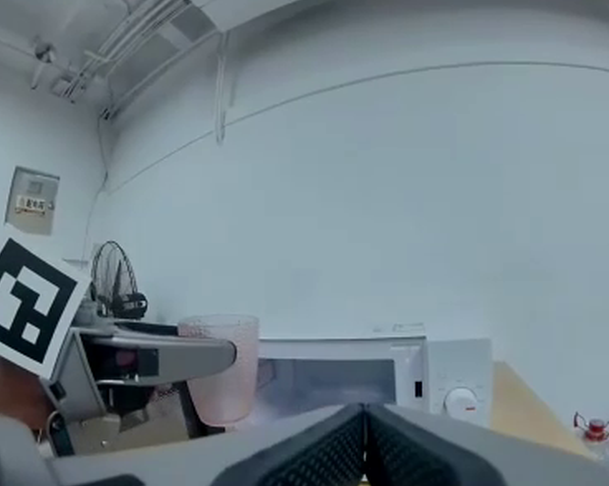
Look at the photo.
Find the cup and give the pixel.
Answer:
(229, 399)
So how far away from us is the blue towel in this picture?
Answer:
This image doesn't seem to have a blue towel in it.
